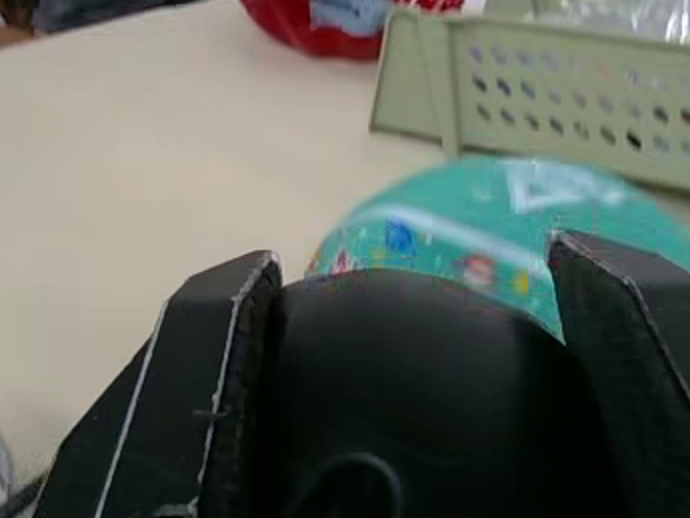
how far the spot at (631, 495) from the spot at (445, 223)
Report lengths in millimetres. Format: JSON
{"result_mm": 191}

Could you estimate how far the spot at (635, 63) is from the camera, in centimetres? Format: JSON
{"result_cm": 52.2}

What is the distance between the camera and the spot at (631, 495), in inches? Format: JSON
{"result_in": 2.8}

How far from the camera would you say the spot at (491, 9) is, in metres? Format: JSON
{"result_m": 0.775}

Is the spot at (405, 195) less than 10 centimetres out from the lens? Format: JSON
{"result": false}

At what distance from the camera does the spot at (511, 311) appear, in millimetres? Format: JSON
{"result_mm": 90}

